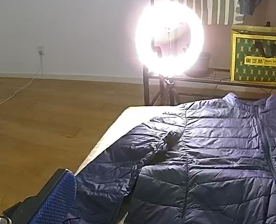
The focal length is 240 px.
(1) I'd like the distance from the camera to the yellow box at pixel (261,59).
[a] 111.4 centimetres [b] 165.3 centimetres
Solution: [a] 111.4 centimetres
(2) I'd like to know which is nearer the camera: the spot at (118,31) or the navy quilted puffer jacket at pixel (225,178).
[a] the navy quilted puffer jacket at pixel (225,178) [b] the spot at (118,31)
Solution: [a] the navy quilted puffer jacket at pixel (225,178)
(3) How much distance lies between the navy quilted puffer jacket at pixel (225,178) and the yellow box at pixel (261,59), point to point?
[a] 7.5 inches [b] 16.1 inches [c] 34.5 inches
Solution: [c] 34.5 inches
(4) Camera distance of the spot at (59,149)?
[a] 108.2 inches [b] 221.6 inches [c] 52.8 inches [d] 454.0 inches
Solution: [c] 52.8 inches
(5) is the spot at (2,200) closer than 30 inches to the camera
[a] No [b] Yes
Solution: [a] No
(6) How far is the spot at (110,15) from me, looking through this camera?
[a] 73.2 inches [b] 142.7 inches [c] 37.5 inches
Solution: [a] 73.2 inches
